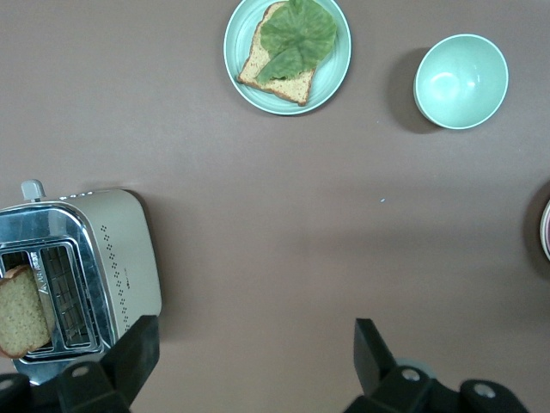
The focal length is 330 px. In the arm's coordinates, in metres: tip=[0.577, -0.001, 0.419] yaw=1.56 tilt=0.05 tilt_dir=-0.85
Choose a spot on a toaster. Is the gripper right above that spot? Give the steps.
Toaster: at (84, 243)
Where the gripper would land: (280, 217)
Error right in the image ≈ -0.239 m
Error up in the image ≈ -0.005 m
Image right, in the arm's axes = (cos(yaw), sin(yaw)) = (cos(1.56), sin(1.56)) = (0.011, 1.000)
Image up, in the arm's axes = (-sin(yaw), cos(yaw)) = (-1.000, 0.011)
Move = error right × image right + error up × image up = -0.239 × (0.011, 1.000) + (-0.005) × (-1.000, 0.011) = (0.002, -0.239) m
Goal = tip + move = (0.577, -0.001) + (0.002, -0.239) = (0.579, -0.240) m
Distance to move = √(0.002² + (-0.239)²) = 0.239 m
Lined up (within 0.02 m)? 0.239 ≥ 0.02, so no
